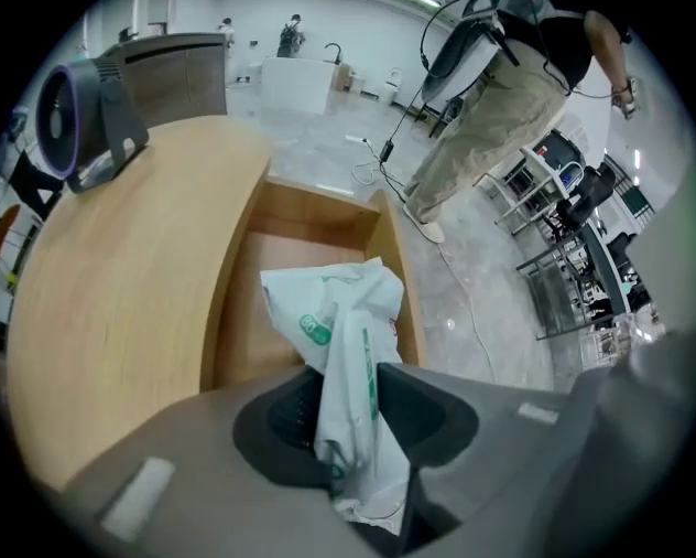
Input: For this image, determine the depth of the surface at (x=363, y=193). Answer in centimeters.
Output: The surface at (x=363, y=193) is at a depth of 86.8 centimeters.
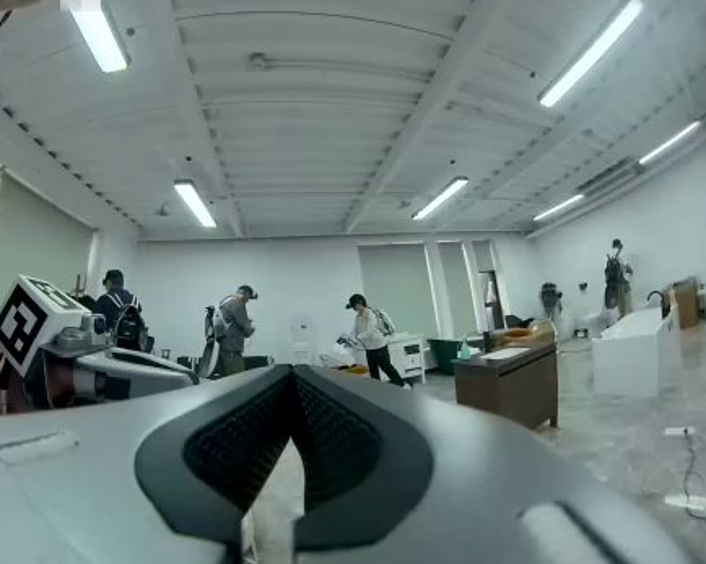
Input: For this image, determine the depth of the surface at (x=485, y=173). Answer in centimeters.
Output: The surface at (x=485, y=173) is at a depth of 319.7 centimeters.
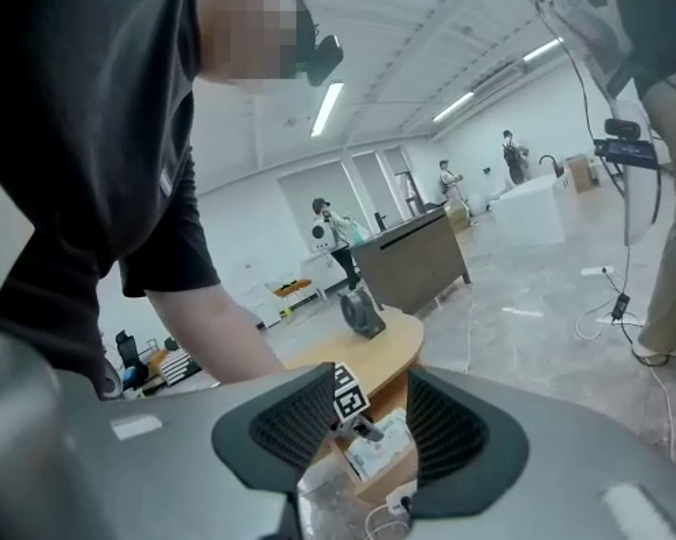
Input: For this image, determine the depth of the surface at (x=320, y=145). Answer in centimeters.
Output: The surface at (x=320, y=145) is at a depth of 383.8 centimeters.
